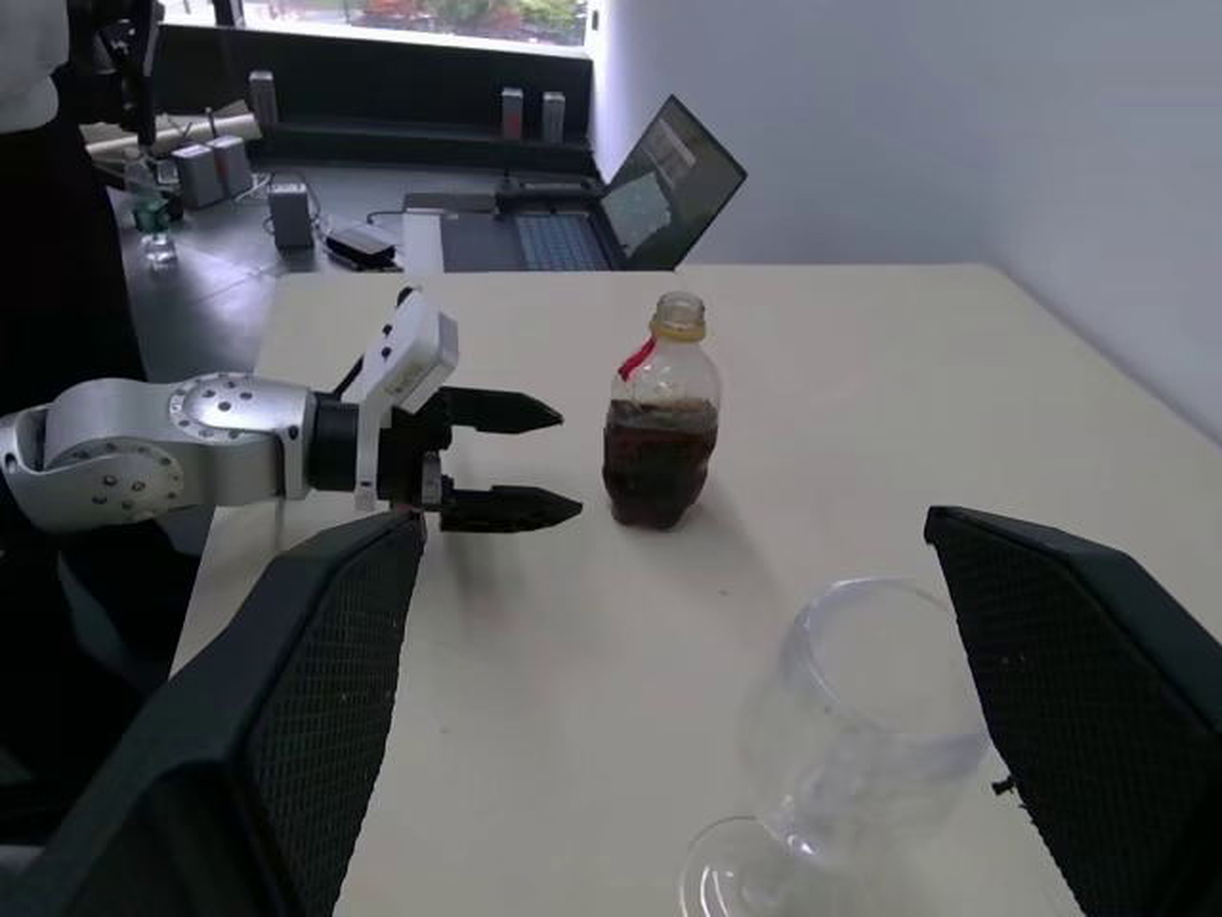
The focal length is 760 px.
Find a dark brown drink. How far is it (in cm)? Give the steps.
Pixel: (655, 444)
Opposite edges: (604, 464), (707, 464)
Apparent span = 707 - 604 = 103 px
Physical span: about 6.2 cm
Depth = focal length * physical span / apparent span = 760 * 6.2 / 103 = 45.7 cm
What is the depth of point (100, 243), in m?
0.773
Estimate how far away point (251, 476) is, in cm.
36.7
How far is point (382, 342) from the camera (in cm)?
36.3
